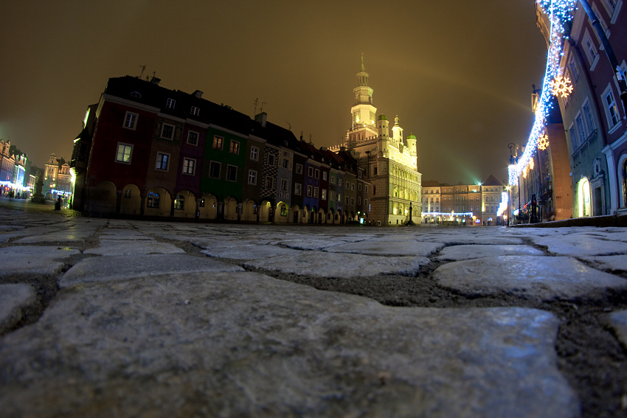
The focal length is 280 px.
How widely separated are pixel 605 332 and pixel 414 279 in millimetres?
775

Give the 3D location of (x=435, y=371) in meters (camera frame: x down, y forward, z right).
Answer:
(0.30, 0.51, 0.22)

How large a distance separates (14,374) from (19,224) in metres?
6.68

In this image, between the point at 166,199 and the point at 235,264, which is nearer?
the point at 235,264

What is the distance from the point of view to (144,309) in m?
0.82

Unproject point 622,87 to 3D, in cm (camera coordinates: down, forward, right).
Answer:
(-302, 690, 767)

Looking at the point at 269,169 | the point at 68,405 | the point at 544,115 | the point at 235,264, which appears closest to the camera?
the point at 68,405

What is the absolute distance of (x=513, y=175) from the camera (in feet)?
112

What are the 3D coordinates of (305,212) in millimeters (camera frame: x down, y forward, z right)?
(425, 32094, -892)

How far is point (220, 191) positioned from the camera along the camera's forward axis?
22750 millimetres

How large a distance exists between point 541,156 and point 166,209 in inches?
1234

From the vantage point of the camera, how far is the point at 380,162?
5041 centimetres

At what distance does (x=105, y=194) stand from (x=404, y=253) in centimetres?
2077

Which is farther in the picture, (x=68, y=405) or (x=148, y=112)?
(x=148, y=112)

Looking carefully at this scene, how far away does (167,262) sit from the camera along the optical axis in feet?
5.25

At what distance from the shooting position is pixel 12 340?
59cm

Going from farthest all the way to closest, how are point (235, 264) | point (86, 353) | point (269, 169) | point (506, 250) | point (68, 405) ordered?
1. point (269, 169)
2. point (506, 250)
3. point (235, 264)
4. point (86, 353)
5. point (68, 405)

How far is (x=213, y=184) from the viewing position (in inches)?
878

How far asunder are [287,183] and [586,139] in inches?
870

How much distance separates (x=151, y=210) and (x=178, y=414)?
23525 mm

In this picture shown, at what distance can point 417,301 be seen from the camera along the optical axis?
1065mm

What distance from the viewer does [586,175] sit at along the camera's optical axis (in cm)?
1451

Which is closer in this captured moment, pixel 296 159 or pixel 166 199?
pixel 166 199
